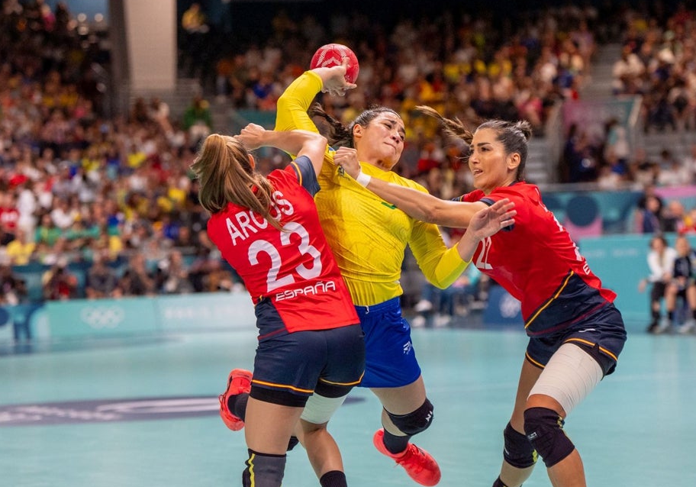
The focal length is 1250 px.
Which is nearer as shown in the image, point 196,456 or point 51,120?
point 196,456

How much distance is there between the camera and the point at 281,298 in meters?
5.02

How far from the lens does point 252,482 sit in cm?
488

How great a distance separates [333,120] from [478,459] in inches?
127

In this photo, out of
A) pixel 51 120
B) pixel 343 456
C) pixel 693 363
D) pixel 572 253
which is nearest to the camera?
pixel 572 253

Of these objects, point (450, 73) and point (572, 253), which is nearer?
point (572, 253)

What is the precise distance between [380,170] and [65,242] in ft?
57.5

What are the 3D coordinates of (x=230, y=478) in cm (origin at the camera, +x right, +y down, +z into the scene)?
(-78, 156, 824)

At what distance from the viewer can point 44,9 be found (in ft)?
111

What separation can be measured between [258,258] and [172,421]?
651 centimetres

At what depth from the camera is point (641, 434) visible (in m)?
9.64

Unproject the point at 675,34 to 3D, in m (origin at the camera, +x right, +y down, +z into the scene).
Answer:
(7.89, -5.03, 30.27)

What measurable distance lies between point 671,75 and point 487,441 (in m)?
20.5

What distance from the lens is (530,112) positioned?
2807 cm

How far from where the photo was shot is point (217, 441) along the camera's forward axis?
393 inches

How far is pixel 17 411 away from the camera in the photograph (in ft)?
40.3

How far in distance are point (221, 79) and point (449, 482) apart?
24.4m

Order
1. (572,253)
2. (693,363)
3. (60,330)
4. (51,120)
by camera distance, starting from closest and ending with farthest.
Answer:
(572,253), (693,363), (60,330), (51,120)

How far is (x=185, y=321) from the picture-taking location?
23.3 m

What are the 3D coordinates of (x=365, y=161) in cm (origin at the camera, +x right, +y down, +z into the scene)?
(9, -41, 619)

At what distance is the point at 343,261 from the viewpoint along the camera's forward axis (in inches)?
238

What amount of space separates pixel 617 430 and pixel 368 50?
2422 centimetres

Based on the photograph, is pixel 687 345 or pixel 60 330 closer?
pixel 687 345
